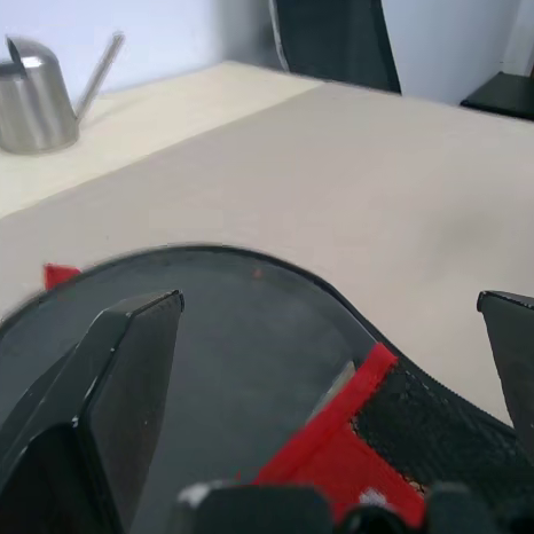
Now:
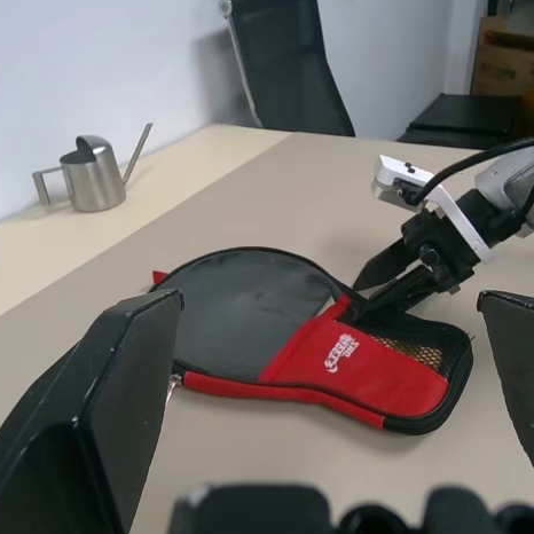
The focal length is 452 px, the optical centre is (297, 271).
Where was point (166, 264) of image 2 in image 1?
[92, 251]
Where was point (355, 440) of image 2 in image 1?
out of view
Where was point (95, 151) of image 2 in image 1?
[27, 62]
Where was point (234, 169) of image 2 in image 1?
[238, 117]
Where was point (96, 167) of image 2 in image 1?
[30, 87]
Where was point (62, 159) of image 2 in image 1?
out of view
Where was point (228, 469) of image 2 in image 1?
out of view
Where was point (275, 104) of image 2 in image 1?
[308, 46]
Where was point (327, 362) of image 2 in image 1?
out of view
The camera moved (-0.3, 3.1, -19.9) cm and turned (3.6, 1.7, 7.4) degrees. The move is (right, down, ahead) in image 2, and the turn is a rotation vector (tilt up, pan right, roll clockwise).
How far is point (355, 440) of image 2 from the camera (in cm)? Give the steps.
Same point in image 1: out of view, so can't triangulate
Depth ≈ 28.8 cm
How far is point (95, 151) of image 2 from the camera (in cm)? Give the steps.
Same point in image 1: (27, 62)
Lens distortion: too large to triangulate
Depth ≈ 60.4 cm
